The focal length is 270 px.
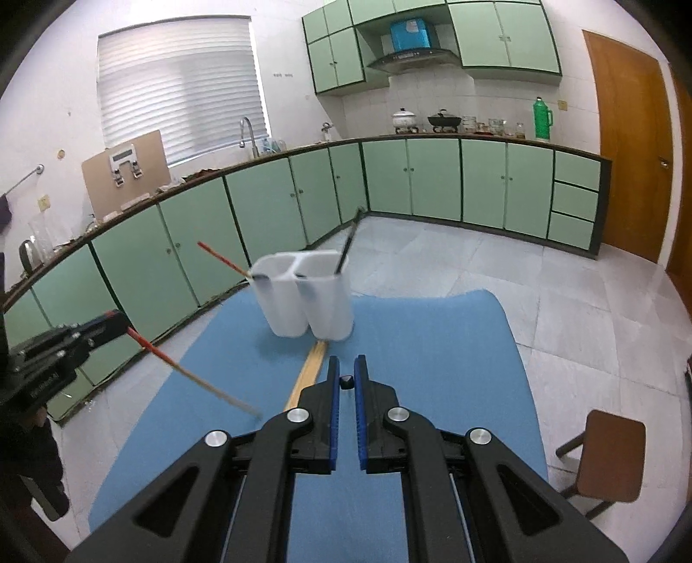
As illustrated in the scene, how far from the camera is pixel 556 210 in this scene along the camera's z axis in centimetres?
140.9

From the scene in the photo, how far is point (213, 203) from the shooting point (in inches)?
53.46

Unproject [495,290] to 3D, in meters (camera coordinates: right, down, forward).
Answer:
(0.811, -0.022, 1.280)

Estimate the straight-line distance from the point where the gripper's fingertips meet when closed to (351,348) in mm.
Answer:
276

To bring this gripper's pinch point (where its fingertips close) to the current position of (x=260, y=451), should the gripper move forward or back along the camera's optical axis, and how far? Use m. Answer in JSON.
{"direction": "back", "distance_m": 0.067}

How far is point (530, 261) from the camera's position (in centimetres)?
146.7

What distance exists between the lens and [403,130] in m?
2.07

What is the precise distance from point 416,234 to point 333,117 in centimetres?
173.6

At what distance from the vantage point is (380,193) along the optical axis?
238.7cm

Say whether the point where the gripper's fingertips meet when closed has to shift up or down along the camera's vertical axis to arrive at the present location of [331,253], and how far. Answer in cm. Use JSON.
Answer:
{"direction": "up", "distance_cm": 9.8}

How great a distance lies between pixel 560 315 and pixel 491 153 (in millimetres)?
1247

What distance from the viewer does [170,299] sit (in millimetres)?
1298

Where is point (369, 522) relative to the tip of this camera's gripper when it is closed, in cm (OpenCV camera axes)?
(2.2, 18.5, 5.8)

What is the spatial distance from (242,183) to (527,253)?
6.480ft

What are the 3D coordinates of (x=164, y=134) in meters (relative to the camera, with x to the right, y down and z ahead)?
(-1.330, -1.176, 1.333)

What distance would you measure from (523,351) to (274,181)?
173.0cm

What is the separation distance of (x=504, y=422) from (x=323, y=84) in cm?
300.2

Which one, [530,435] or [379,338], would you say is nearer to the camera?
[530,435]

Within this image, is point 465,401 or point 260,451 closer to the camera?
point 260,451

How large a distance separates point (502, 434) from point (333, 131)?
9.809ft

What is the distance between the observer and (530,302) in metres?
1.14

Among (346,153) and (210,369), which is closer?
(210,369)

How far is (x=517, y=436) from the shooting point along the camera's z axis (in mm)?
228

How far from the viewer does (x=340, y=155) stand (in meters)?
2.05

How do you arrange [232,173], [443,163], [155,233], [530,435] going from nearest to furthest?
1. [530,435]
2. [155,233]
3. [232,173]
4. [443,163]

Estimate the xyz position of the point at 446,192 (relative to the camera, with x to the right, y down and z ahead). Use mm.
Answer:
(832, -837, 1963)

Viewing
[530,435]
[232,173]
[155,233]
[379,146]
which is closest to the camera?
[530,435]
